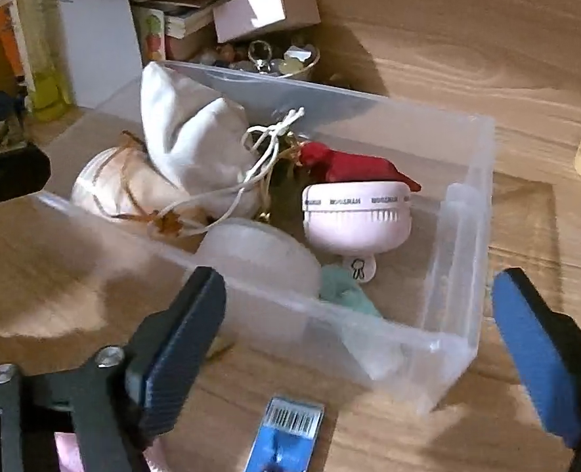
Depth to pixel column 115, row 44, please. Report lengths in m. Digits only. 0.313
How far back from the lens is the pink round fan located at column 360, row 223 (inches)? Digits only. 7.9
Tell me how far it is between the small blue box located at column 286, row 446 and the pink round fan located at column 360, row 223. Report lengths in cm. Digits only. 11.6
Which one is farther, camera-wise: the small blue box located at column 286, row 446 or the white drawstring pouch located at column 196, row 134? white drawstring pouch
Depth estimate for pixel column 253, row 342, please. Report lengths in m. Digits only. 0.209
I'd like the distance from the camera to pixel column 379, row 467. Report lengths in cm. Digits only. 16.8
